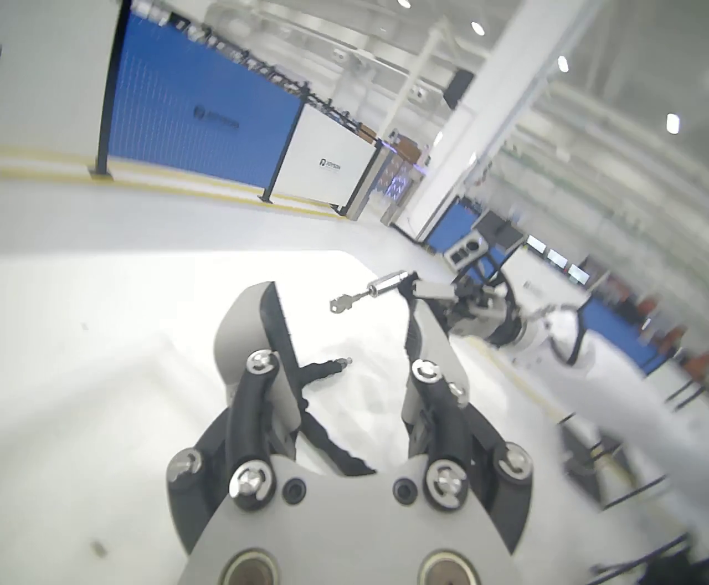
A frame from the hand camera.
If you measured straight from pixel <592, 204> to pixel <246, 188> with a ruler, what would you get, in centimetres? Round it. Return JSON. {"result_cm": 492}
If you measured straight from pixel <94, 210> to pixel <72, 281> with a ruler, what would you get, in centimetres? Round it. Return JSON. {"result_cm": 166}
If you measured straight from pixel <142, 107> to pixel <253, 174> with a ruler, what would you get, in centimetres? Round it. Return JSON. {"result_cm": 96}
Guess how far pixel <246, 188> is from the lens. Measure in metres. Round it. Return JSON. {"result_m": 2.53}
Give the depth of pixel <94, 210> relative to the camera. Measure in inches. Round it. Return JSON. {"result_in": 56}
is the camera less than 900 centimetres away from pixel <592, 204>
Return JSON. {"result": true}
